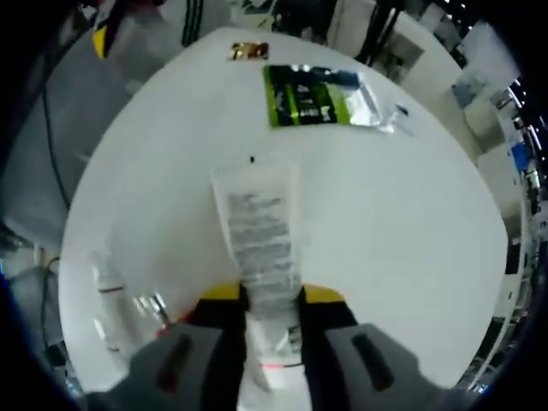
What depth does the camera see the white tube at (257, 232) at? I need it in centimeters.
10.0 cm
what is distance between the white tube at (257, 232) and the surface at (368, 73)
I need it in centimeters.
31.3 cm
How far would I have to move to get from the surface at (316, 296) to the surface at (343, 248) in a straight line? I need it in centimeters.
7.2 cm
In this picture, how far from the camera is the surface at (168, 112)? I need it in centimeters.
17.1 cm
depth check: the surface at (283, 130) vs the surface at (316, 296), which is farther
the surface at (283, 130)
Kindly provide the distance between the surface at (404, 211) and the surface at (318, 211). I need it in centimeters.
10.8 cm
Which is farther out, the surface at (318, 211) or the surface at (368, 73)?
the surface at (368, 73)
